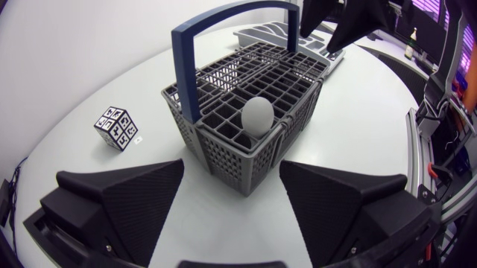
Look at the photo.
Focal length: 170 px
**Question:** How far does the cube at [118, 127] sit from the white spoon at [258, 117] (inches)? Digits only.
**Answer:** 10.6

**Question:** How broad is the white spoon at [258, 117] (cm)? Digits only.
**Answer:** 2.7

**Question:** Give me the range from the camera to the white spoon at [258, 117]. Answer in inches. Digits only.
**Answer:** 5.2

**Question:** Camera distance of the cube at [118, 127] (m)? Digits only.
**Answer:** 0.265

